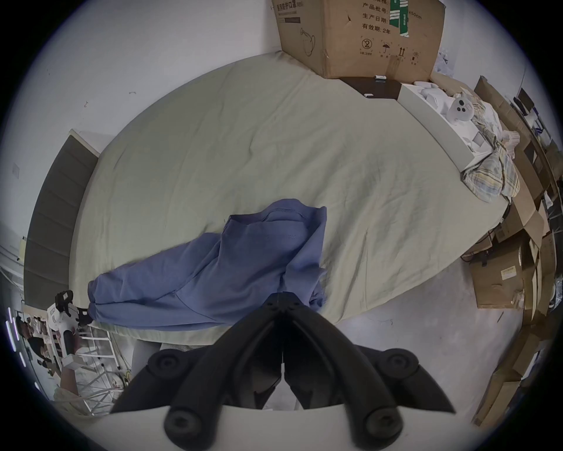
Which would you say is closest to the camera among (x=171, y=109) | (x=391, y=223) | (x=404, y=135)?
(x=391, y=223)

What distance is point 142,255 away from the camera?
264 millimetres

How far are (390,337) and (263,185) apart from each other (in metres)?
0.76

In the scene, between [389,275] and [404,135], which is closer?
[389,275]

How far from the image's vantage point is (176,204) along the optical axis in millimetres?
289

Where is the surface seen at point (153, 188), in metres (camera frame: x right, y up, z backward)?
(-0.312, 0.091, -0.322)

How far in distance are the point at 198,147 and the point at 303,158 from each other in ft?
0.82

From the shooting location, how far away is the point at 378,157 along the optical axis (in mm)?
260

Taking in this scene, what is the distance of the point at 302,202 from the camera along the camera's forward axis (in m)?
0.25

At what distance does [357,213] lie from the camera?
23.2cm

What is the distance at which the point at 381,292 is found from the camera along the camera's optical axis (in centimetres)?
19.0

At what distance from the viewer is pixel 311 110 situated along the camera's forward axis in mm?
327

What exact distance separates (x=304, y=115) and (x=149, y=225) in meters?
0.42

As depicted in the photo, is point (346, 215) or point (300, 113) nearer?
point (346, 215)

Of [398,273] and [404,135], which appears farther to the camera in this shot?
[404,135]

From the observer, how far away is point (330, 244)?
0.22 m

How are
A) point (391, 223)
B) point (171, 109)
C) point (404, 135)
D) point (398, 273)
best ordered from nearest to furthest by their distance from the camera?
1. point (398, 273)
2. point (391, 223)
3. point (404, 135)
4. point (171, 109)

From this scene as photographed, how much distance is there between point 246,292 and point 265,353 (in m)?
0.12

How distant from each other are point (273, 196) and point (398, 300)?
2.224 feet

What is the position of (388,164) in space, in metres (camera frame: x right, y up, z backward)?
(0.197, 0.112, -0.252)

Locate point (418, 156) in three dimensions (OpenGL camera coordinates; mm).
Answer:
(286, 144, -250)

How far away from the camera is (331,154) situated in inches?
10.82

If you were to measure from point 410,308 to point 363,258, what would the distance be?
620 millimetres
